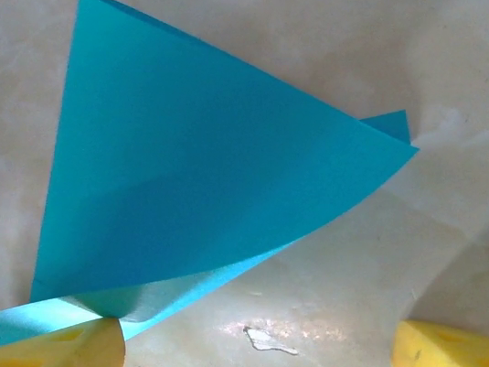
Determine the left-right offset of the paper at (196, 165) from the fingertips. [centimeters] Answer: left by 1.8
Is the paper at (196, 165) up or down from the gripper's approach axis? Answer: up
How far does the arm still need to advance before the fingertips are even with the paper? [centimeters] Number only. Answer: 2.7
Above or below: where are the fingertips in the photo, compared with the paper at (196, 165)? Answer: below
